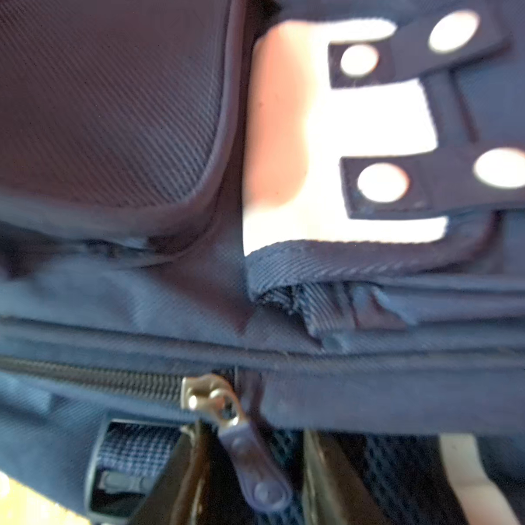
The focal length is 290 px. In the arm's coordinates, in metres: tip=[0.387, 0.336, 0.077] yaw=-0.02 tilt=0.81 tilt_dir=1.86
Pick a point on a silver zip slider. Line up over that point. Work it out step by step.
Silver zip slider: at (208, 396)
Where the gripper would land: (251, 420)
Offset right in the image ≈ -0.002 m
Offset up in the image ≈ 0.010 m
Image right, in the arm's axes = (cos(yaw), sin(yaw)) = (cos(-0.02), sin(-0.02)) = (1.000, -0.020)
Image up, in the arm's axes = (-sin(yaw), cos(yaw)) = (0.020, 1.000)
Move = offset right × image right + offset up × image up = -0.002 × (1.000, -0.020) + 0.010 × (0.020, 1.000) = (-0.002, 0.010) m
Goal = tip + move = (0.387, 0.336) + (-0.002, 0.010) = (0.385, 0.346) m
Distance to move = √((-0.002)² + 0.010²) = 0.010 m
Already lined up (within 0.02 m)? 0.010 < 0.02, so yes
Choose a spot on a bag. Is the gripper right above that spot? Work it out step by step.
Bag: at (350, 226)
Where the gripper would land: (251, 420)
Offset right in the image ≈ 0.035 m
Offset up in the image ≈ 0.050 m
Image right, in the arm's axes = (cos(yaw), sin(yaw)) = (cos(-0.02), sin(-0.02)) = (1.000, -0.020)
Image up, in the arm's axes = (-sin(yaw), cos(yaw)) = (0.020, 1.000)
Move = offset right × image right + offset up × image up = 0.035 × (1.000, -0.020) + 0.050 × (0.020, 1.000) = (0.036, 0.049) m
Goal = tip + move = (0.387, 0.336) + (0.036, 0.049) = (0.423, 0.385) m
Distance to move = √(0.036² + 0.049²) = 0.061 m
Lined up (within 0.02 m)? 0.061 ≥ 0.02, so no
